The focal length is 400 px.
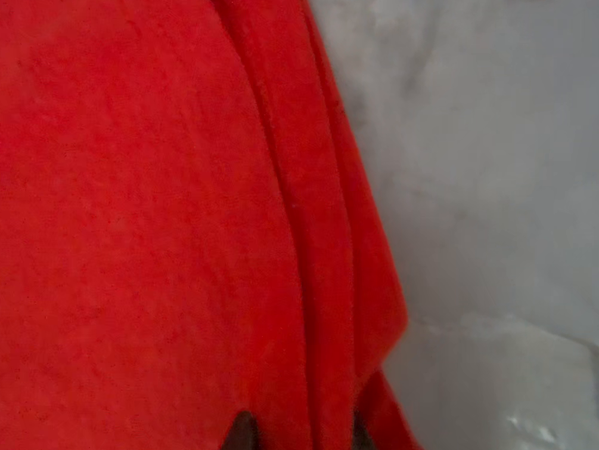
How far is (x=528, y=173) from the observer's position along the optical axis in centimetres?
8.9

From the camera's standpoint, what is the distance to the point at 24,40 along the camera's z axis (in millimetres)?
108

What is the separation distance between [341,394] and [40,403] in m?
0.086

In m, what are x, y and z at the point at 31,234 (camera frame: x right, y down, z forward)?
(-0.076, 0.002, 0.114)

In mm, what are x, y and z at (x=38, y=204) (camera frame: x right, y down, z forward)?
(-74, -6, 113)

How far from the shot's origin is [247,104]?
3.81 inches

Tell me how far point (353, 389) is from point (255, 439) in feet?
0.080

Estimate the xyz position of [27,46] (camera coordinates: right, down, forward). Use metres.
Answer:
(-0.075, -0.046, 0.108)

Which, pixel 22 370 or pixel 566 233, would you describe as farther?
pixel 22 370

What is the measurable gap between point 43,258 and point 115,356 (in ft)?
0.110

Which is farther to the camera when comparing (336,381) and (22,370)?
(22,370)

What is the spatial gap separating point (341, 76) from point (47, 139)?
0.269 feet

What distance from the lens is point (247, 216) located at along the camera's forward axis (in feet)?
0.323

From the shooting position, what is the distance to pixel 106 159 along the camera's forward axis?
0.351ft

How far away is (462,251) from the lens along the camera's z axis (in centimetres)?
9.3

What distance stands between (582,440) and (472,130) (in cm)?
6.6

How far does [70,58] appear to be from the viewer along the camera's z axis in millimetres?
106

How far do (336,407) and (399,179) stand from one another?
0.166 feet

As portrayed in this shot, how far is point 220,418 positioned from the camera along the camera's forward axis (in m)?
0.103

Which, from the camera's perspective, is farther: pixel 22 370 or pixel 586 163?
pixel 22 370

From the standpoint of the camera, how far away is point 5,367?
11.8cm
